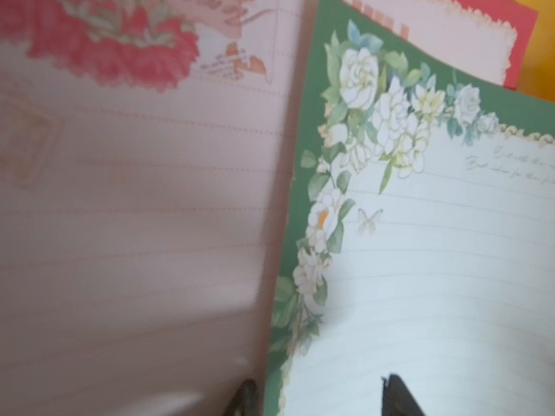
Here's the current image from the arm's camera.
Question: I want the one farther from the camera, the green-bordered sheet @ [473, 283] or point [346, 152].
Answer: the green-bordered sheet @ [473, 283]

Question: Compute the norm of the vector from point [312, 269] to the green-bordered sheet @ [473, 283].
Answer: 75mm

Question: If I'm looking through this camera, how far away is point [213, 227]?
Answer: 83mm

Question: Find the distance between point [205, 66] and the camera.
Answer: 73mm

